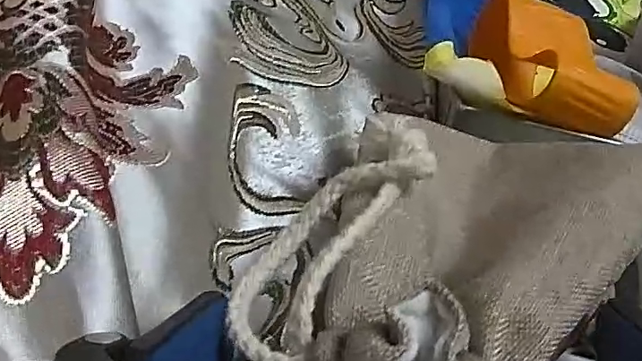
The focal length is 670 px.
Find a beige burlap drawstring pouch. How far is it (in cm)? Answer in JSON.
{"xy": [466, 256], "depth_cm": 15.2}
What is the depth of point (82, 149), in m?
0.140
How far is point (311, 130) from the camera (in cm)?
24.6
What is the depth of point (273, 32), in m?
0.263
